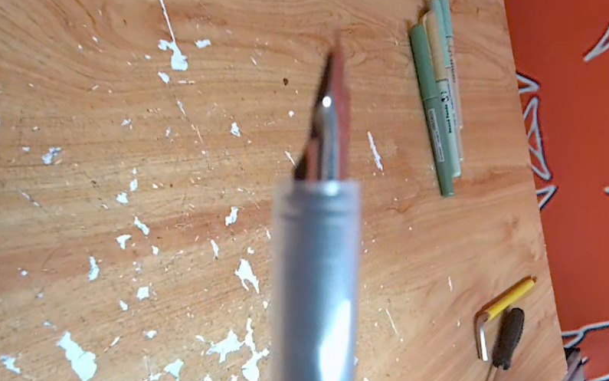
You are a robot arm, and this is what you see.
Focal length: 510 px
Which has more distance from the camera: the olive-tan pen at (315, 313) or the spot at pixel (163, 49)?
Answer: spot at pixel (163, 49)
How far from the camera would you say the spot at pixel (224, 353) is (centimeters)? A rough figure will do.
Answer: 25
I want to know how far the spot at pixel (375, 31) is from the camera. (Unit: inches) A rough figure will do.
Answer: 17
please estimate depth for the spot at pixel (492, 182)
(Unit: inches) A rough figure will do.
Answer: 22
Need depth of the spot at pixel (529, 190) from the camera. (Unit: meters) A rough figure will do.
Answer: 0.66
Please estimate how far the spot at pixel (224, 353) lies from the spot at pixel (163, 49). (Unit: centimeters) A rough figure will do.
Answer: 14
